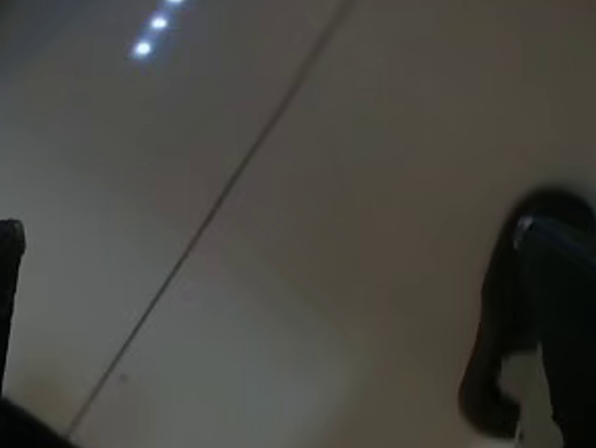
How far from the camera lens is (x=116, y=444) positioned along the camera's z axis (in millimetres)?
685

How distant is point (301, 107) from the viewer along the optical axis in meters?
0.65

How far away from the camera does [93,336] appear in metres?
0.68

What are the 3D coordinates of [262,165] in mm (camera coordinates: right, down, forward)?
(-30, -47, 659)

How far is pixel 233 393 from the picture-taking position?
26.73 inches

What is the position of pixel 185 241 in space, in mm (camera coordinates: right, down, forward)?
(-92, 14, 667)

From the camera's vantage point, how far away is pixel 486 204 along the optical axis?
0.66m

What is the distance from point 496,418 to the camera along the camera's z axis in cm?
66.0

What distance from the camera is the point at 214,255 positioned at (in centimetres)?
66.8

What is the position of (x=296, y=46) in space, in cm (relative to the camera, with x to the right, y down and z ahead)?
(-0.1, -14.1, 64.7)

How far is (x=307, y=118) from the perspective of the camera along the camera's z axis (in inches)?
25.74

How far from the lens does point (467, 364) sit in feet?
2.19
